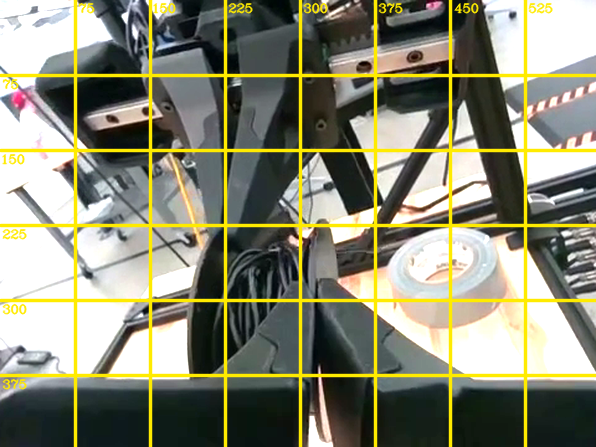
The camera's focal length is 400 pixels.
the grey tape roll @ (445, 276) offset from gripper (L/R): right by 19.5 cm
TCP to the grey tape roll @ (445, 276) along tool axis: 35.7 cm
